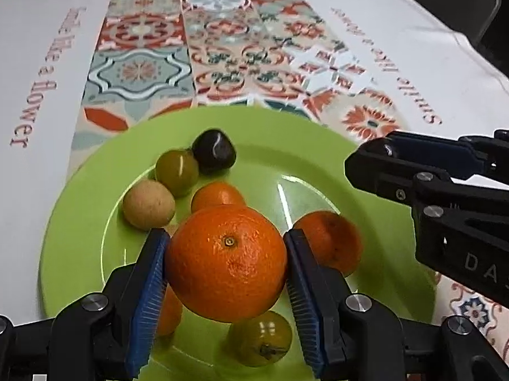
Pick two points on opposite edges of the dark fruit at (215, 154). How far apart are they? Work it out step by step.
Real size ≈ 2.6 cm
Endpoints: (203, 132), (223, 170)
Apparent size = sqrt((223 - 203)^2 + (170 - 132)^2) = 43 px
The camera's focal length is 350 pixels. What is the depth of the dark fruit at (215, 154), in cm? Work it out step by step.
Distance from the camera = focal length * real size / apparent size = 350 * 2.6 / 43 = 21.2 cm
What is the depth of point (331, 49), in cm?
38.0
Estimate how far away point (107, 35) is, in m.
0.361
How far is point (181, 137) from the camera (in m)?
0.228
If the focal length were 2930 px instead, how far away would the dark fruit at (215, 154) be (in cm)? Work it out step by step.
Distance from the camera = focal length * real size / apparent size = 2930 * 2.6 / 43 = 177.2 cm
